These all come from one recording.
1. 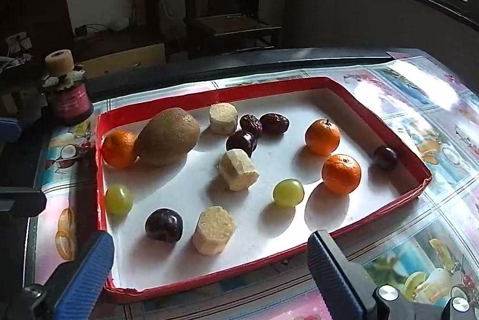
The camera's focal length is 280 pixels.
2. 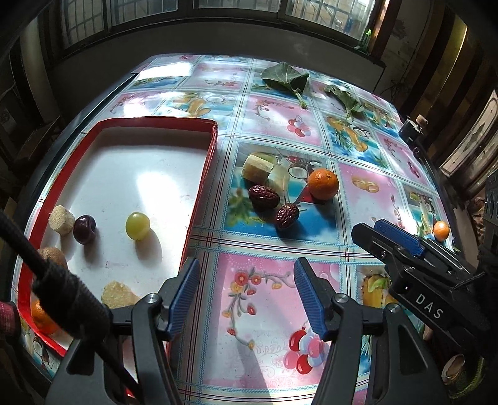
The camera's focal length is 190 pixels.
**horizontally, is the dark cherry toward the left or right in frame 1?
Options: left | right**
left

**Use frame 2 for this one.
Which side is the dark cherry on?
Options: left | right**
left

